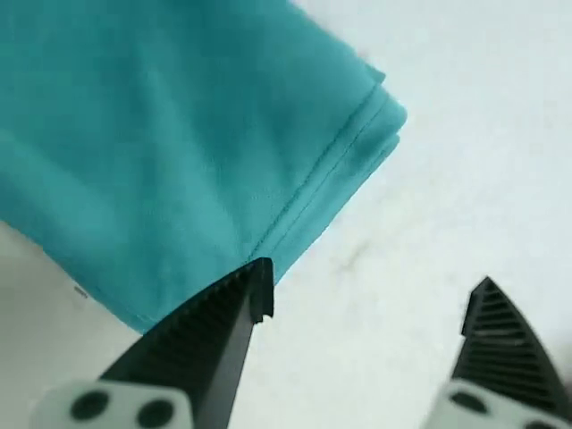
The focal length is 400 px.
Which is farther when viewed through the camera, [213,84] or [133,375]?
[213,84]

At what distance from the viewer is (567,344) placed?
0.702 feet

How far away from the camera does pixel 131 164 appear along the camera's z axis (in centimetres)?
18.4

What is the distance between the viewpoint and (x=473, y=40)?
0.637 ft

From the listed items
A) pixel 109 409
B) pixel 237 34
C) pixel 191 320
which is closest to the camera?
pixel 109 409

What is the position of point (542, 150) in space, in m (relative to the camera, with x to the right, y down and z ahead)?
(0.130, -0.029, 0.203)

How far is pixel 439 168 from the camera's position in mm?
199

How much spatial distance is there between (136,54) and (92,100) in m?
0.028

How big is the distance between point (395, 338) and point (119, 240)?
142 mm

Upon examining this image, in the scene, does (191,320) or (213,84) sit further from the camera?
(213,84)

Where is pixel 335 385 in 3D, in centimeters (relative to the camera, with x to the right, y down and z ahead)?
(2.8, 8.9, 20.6)

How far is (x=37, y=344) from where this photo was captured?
192 millimetres

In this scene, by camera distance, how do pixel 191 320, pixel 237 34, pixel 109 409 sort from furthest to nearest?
pixel 237 34 > pixel 191 320 > pixel 109 409

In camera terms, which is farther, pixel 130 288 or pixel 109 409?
pixel 130 288

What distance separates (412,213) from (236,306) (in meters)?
0.122

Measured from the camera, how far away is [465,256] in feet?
0.672

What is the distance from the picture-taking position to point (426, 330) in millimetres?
207

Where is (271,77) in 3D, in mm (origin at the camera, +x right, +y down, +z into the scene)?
(-4, -58, 180)

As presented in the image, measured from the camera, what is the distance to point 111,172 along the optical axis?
0.184 metres

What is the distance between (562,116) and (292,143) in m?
0.137

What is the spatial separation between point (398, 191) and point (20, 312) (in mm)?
188

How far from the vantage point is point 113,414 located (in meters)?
0.068

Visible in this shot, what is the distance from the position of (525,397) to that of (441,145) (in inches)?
5.65
